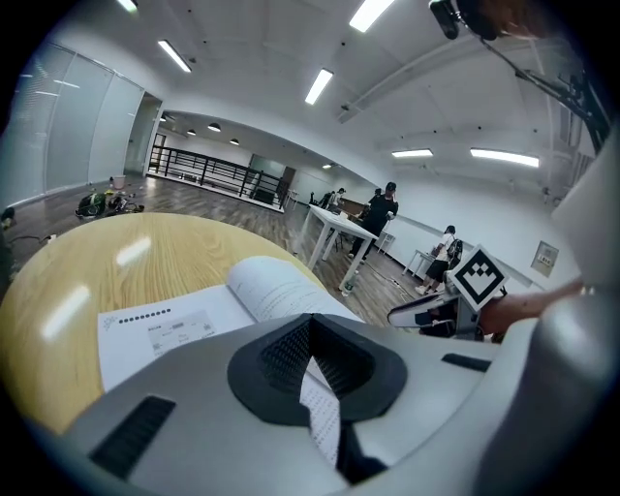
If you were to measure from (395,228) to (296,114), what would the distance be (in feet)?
14.822

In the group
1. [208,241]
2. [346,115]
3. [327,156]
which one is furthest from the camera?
[327,156]

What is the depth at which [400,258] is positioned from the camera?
4138 millimetres

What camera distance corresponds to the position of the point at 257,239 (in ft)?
1.362

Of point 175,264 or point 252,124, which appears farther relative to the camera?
point 252,124

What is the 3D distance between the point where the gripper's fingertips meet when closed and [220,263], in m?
0.230

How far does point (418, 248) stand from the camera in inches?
147.25

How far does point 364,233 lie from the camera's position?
1.372 metres

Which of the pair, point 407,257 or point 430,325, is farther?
point 407,257

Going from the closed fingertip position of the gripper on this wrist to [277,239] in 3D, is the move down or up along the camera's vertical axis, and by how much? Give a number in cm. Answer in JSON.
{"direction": "up", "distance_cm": 14.5}

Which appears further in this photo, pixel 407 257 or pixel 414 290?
pixel 407 257

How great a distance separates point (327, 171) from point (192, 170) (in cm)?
438.7

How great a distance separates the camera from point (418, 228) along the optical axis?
3.814m

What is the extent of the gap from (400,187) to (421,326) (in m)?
5.692

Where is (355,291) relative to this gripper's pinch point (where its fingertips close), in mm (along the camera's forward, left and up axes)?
(1722, -587, -548)

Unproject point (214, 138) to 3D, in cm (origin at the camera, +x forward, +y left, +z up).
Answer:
(372.7, 317.2, 359.2)

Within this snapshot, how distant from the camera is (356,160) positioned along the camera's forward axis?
13.333ft

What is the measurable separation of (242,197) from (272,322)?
14.449ft

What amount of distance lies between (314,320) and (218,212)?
113.12 inches

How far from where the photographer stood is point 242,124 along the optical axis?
293.4cm

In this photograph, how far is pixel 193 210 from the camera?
2.015 m

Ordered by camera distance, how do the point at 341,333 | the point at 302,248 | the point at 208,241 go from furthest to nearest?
1. the point at 302,248
2. the point at 208,241
3. the point at 341,333

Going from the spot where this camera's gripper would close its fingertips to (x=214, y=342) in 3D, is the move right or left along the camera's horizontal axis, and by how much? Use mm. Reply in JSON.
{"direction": "left", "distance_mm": 58}

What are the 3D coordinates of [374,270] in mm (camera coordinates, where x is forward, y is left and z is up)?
(2811, -1313, -516)

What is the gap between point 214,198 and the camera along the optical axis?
3.041 m

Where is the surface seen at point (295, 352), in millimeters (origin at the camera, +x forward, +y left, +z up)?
(83, 9, -69)

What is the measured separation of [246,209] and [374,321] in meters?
3.220
